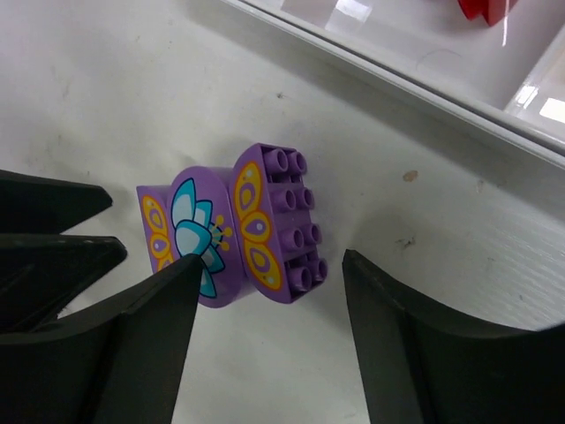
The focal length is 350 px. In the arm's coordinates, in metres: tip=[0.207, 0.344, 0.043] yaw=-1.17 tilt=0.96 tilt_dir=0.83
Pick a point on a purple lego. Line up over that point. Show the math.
Purple lego: at (242, 216)
Where the gripper would land: (271, 259)
Gap right in the image ≈ -0.006 m
Gap up in the image ≈ 0.019 m
Image right, in the arm's axes = (cos(yaw), sin(yaw)) = (cos(-1.17), sin(-1.17)) = (0.390, -0.921)
Image up, in the arm's axes = (-sin(yaw), cos(yaw)) = (0.921, 0.390)
Move = gap right × image right + gap up × image up = -0.006 × (0.390, -0.921) + 0.019 × (0.921, 0.390) = (0.015, 0.013) m
Target = tip + move = (0.207, 0.344) + (0.015, 0.013) = (0.222, 0.357) m
Distance to move = √(0.015² + 0.013²) = 0.01985 m
Already lined up (within 0.02 m)? 0.01985 < 0.02, so yes
